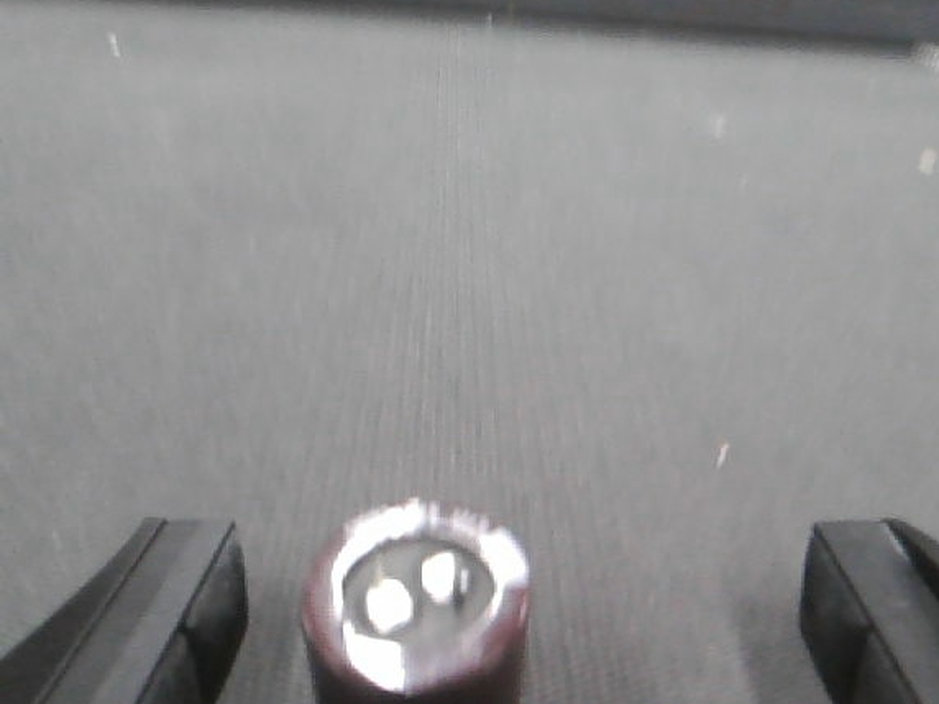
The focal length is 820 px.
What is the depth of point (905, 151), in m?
0.422
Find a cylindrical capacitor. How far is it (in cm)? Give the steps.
Position in the image: (417, 591)
Edge pixels: (306, 638), (524, 638)
Apparent span = 524 - 306 = 218 px
True span ≈ 2.5 cm
Distance from the camera = focal length × true span / apparent span = 820 × 2.5 / 218 = 9.4 cm
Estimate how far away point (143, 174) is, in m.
0.286
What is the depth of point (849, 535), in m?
0.105
